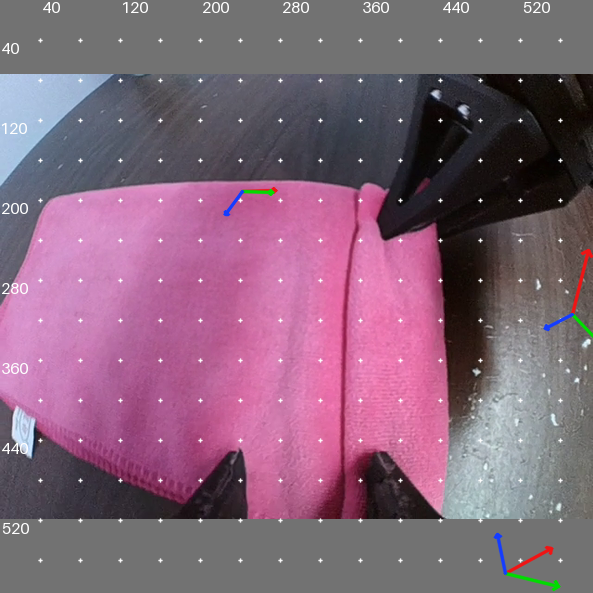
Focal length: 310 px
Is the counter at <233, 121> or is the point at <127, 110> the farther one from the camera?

The point at <127, 110>.

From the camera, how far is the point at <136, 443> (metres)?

0.108 m.

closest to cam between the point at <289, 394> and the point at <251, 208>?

The point at <289, 394>.

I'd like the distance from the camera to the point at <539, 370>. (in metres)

0.112 m.

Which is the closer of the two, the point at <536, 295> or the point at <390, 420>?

The point at <390, 420>.

